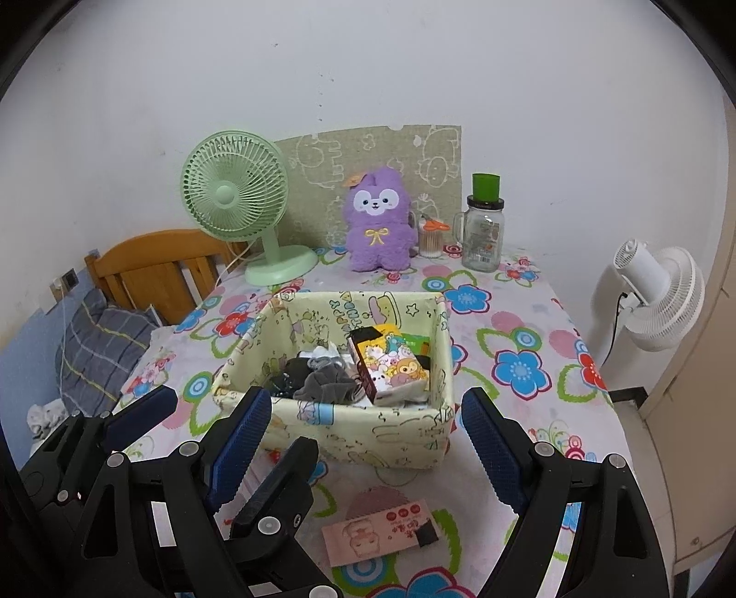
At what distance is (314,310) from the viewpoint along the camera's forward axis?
32.1 centimetres

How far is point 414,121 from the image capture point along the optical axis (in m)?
0.490

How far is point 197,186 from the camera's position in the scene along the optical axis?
40.2 centimetres

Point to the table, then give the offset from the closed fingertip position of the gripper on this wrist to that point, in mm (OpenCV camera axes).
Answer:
[520,323], offset (231, -25, 253)

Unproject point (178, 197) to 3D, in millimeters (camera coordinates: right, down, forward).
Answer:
(-550, -347, 646)

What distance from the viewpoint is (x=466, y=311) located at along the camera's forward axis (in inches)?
16.57

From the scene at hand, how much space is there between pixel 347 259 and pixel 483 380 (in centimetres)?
41.2

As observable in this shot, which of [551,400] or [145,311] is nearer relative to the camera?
[551,400]

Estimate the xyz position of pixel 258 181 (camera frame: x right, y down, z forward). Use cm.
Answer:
(-17.9, -22.3, 41.0)

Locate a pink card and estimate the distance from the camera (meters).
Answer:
(382, 533), 0.179 meters

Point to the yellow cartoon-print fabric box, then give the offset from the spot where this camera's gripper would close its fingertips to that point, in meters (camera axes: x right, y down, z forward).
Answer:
(405, 432), offset (0.027, 0.046, 0.057)

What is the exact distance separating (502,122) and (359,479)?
676 mm

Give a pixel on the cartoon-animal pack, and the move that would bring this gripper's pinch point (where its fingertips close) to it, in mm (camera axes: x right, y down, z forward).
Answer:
(391, 367), offset (21, 8, 110)

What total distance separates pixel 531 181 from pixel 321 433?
0.650 metres

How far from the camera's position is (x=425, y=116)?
1.574ft

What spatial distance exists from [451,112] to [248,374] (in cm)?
60.3

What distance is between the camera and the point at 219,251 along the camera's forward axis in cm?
70.3

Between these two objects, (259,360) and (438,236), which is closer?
(259,360)

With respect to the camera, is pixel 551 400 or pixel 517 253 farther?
pixel 517 253

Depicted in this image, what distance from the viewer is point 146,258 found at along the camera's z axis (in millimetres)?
754

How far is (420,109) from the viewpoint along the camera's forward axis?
1.549 feet
